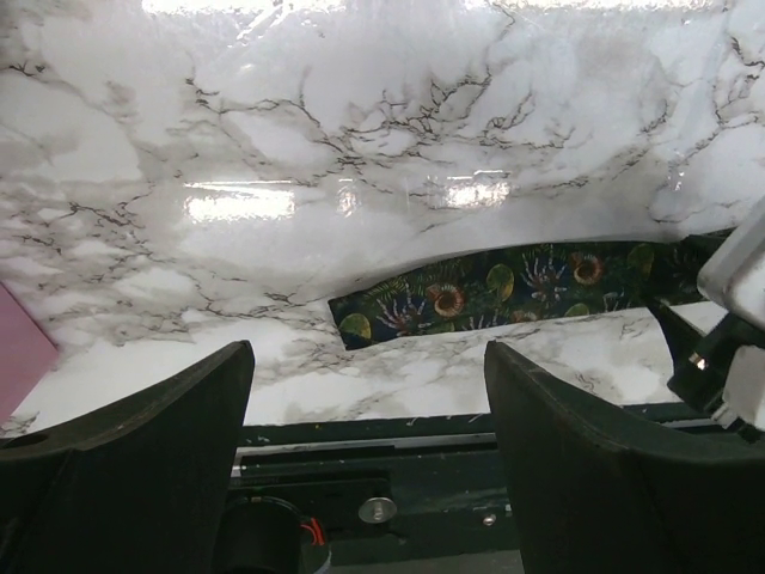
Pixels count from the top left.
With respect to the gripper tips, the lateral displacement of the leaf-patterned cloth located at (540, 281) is 4 inches to the right.
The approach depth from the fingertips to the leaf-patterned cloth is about 4 inches.
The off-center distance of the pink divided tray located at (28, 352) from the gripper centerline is 8 inches to the left.
